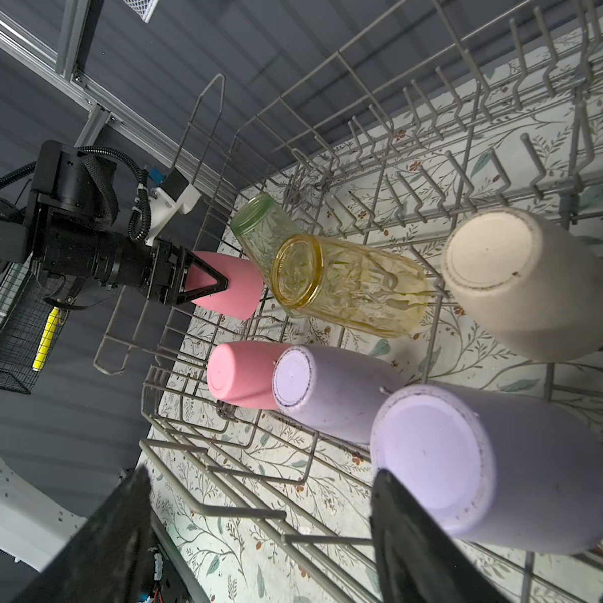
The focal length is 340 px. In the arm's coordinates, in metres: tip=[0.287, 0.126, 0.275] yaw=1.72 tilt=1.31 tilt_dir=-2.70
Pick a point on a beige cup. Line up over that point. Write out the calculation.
Beige cup: at (527, 279)
Going straight down, the gripper lands at: (535, 551)
Error right in the picture: about 0.079 m, after correcting for the viewing angle (in raw pixels, the point is left of the landing spot)
Error up in the picture: about 0.092 m
Picture right, in the arm's axes = (cos(yaw), sin(yaw)) = (cos(1.72), sin(1.72)) = (-0.149, 0.989)
Picture up, in the arm's axes = (-sin(yaw), cos(yaw)) = (-0.989, -0.149)
Move = error right * picture right + error up * picture up = 0.079 * (-0.149, 0.989) + 0.092 * (-0.989, -0.149) = (-0.103, 0.064) m
New position = tip + move = (0.287, 0.126) + (-0.103, 0.064) = (0.184, 0.190) m
Length of the move = sqrt((-0.103)^2 + 0.064^2) = 0.121 m
Lined up already (within 0.02 m)? 0.121 >= 0.02, so no
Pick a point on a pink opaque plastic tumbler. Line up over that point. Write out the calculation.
Pink opaque plastic tumbler: at (242, 361)
Going straight down, the gripper lands at: (535, 551)
Error right in the picture: about -0.169 m
Error up in the picture: about 0.163 m
Picture right, in the arm's axes = (cos(yaw), sin(yaw)) = (cos(1.72), sin(1.72)) = (-0.149, 0.989)
Picture up, in the arm's axes = (-sin(yaw), cos(yaw)) = (-0.989, -0.149)
Move = error right * picture right + error up * picture up = -0.169 * (-0.149, 0.989) + 0.163 * (-0.989, -0.149) = (-0.136, -0.191) m
New position = tip + move = (0.287, 0.126) + (-0.136, -0.191) = (0.151, -0.065) m
Length of the move = sqrt((-0.136)^2 + (-0.191)^2) = 0.234 m
Lined up already (within 0.02 m)? 0.234 >= 0.02, so no
